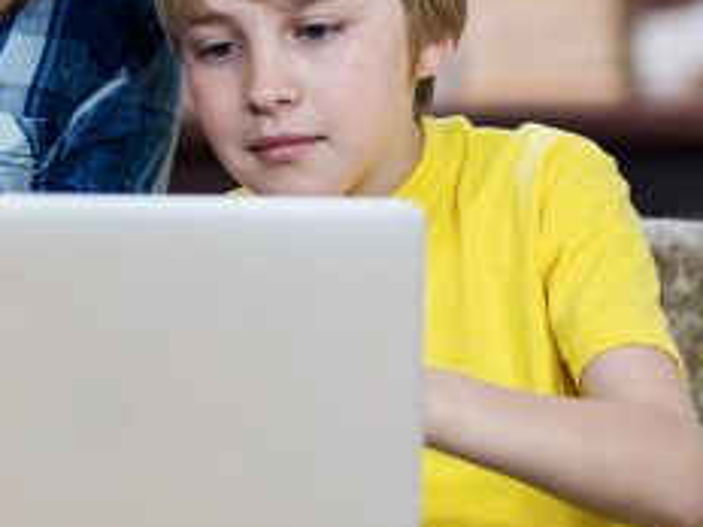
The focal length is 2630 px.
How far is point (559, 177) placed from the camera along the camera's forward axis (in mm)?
1661

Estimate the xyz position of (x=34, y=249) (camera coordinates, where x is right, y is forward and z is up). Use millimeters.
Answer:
(-148, 1224, 6)

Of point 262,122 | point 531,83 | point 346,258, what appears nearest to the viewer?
point 346,258

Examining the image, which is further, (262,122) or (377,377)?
(262,122)

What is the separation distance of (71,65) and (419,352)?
0.69 metres

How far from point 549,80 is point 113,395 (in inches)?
83.7

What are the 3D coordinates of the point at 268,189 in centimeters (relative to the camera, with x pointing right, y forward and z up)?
(-5, 163, 5)

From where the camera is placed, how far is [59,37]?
187cm

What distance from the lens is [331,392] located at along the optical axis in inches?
48.7

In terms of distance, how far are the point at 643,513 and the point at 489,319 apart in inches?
7.9

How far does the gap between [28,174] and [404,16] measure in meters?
0.34

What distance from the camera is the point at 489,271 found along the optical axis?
1.64 m

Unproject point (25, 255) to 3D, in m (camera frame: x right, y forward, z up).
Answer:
(-0.15, 1.23, 0.00)

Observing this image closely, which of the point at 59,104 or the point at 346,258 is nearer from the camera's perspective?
the point at 346,258

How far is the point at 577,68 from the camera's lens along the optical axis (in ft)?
10.9

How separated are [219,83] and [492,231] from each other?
19cm

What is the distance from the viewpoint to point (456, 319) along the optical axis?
1.63m

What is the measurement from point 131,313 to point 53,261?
4cm

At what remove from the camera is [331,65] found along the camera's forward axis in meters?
1.62

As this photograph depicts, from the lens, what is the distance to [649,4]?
248 inches

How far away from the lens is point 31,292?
1229mm

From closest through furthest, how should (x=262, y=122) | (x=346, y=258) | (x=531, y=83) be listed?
(x=346, y=258), (x=262, y=122), (x=531, y=83)
